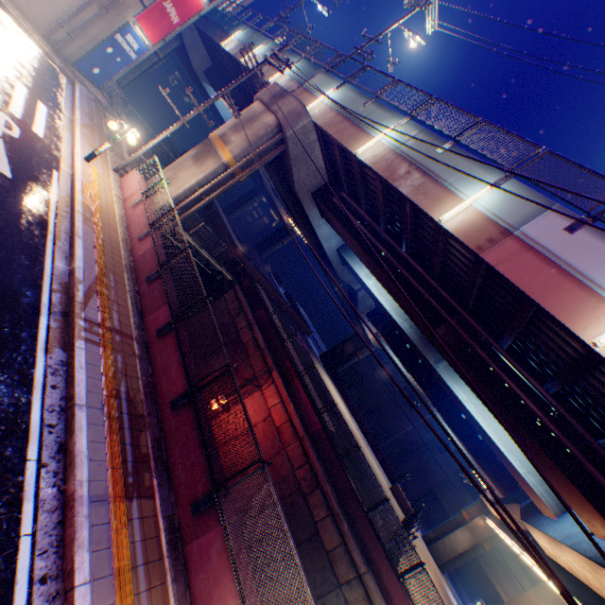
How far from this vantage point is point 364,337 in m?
38.8

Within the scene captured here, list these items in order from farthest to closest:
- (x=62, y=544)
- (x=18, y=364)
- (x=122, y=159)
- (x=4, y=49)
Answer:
1. (x=122, y=159)
2. (x=4, y=49)
3. (x=18, y=364)
4. (x=62, y=544)

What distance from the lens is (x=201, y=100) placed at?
69438 mm

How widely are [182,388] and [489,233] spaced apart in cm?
949

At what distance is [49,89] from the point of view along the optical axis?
14.0 meters

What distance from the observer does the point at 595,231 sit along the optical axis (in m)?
7.80

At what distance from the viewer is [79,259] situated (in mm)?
8273

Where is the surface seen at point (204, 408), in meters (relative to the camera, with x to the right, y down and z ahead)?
(-2.22, 2.41, 6.85)

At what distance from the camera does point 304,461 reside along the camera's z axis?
51.6ft

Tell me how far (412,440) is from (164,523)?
45993 millimetres

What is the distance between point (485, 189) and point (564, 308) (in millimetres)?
4266

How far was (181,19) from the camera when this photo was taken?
66.2ft

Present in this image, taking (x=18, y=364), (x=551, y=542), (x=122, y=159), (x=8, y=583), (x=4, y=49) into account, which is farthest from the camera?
(x=122, y=159)

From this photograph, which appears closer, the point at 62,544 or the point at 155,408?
the point at 62,544

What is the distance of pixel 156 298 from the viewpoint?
31.1 feet

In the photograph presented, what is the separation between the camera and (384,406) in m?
46.2

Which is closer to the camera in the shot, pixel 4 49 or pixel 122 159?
pixel 4 49

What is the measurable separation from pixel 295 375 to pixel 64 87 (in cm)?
2002

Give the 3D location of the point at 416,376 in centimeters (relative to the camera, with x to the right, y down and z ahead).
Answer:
(1003, 654, 2664)

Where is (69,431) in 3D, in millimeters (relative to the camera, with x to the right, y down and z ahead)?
(-4155, 2301, 5395)

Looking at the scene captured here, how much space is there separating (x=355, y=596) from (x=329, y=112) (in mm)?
21490

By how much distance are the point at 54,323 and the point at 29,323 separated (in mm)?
514
